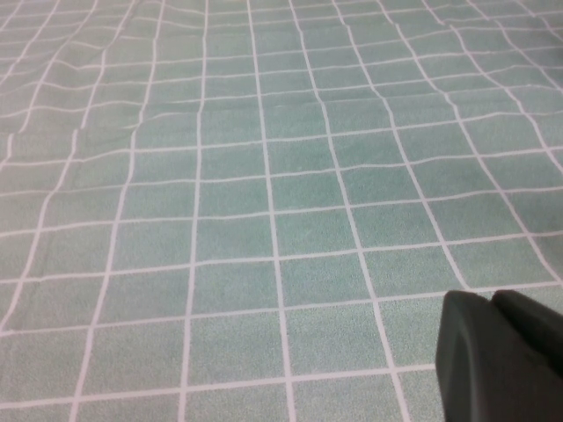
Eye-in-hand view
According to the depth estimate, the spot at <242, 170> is 365 millimeters from the camera.
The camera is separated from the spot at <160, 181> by 363 millimeters.
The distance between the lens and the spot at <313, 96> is 440 millimeters.
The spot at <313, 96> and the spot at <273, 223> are 160 millimeters apart.
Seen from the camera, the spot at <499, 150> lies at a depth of 365 millimeters.
